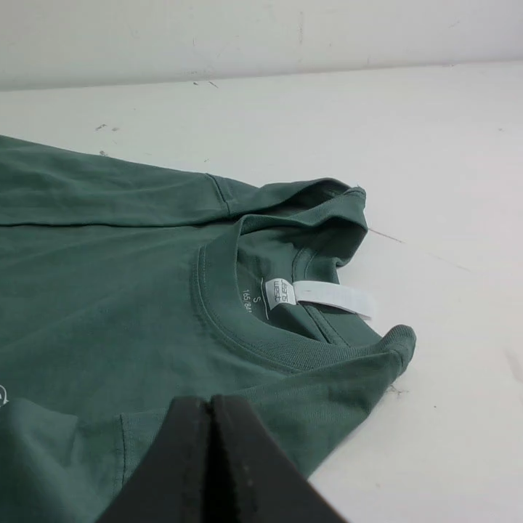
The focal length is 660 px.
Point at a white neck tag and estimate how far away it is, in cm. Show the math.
Pixel: (325, 293)
Edge pixels: (264, 292), (374, 302)
Span in the image = √((374 − 264)² + (302 − 292)²) = 110 px
Real span ≈ 6.3 cm
Depth = focal length × real span / span in the image = 660 × 6.3 / 110 = 37.8 cm
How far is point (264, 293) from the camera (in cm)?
38.9
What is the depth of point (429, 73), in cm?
71.0
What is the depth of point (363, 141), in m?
0.572
